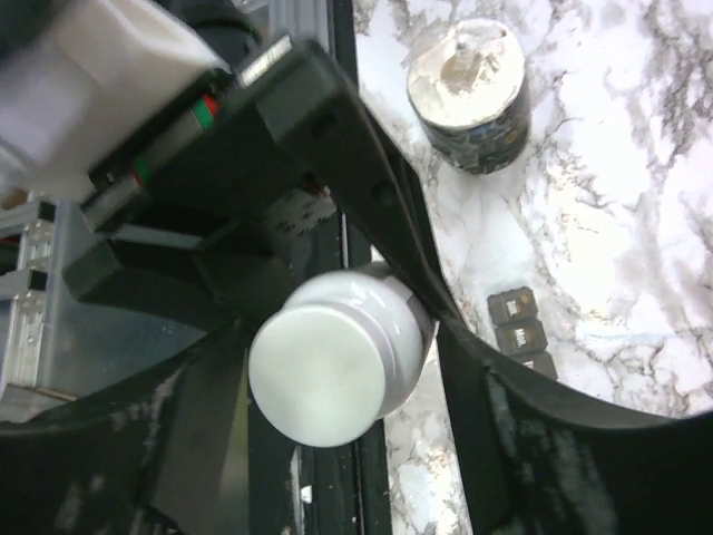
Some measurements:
[request] How much farther than the point at <480, 361> is the point at <48, 366> from the camera? Roughly is fine.
[reply] Around 0.54m deeper.
[request] Find the distance between the point at <666, 338> and the point at <497, 266>. Roughly is fine.
[reply] Just about 0.15m.
[request] What's the camera depth reading for the point at <641, 330>? Roughly is fine.
[reply] 0.36m.
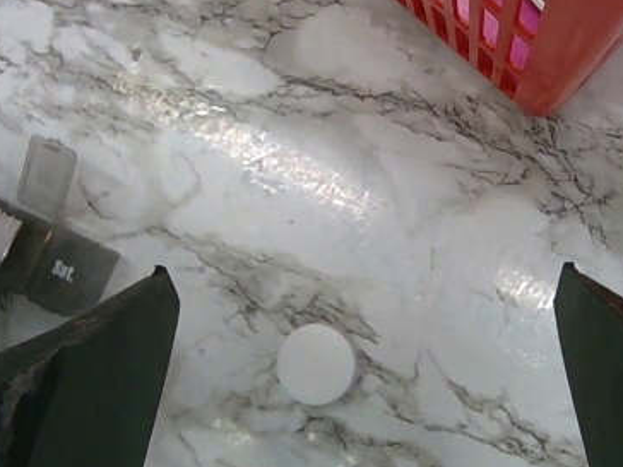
[request] How much farther than the point at <541, 419> is the point at <183, 259> from the camera? Roughly is fine.
[reply] Around 0.05m deeper.
[request] Find the distance between the point at <541, 419> and the point at <124, 387>. Roughly is fine.
[reply] Just about 0.24m.
[request] What's the camera depth reading for the point at <310, 219>? Roughly is fine.
[reply] 0.35m.
